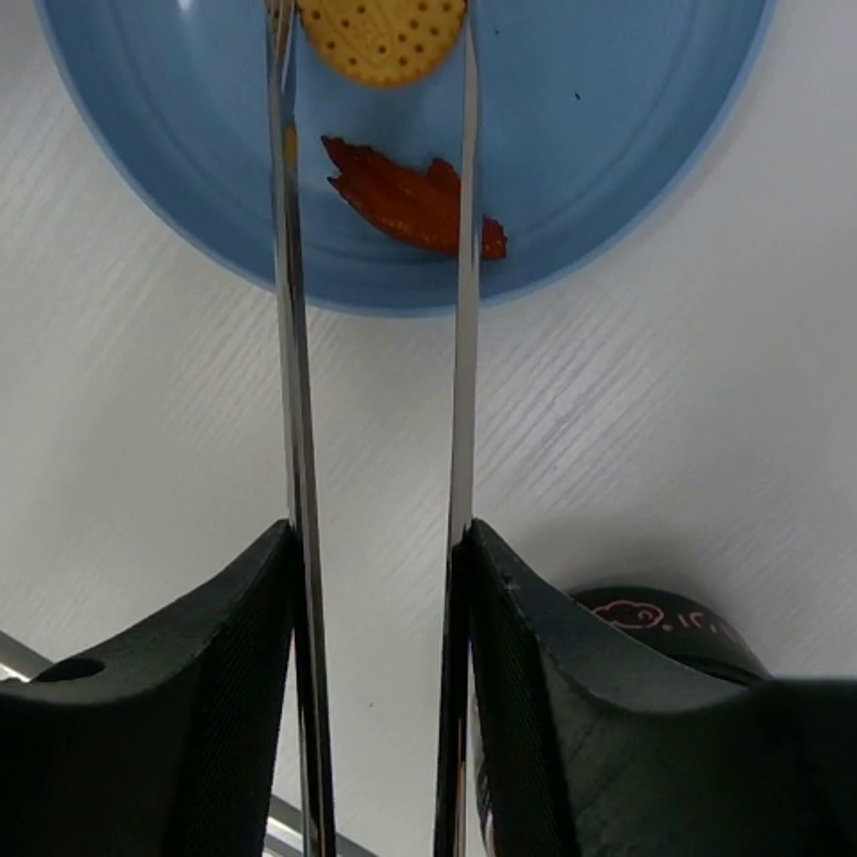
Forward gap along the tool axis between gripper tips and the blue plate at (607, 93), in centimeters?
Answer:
approximately 13.5 cm
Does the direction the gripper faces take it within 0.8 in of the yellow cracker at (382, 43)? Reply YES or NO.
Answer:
NO
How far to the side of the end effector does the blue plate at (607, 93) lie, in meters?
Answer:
0.069 m to the right
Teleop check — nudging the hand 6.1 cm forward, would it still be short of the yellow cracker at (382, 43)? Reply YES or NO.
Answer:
YES
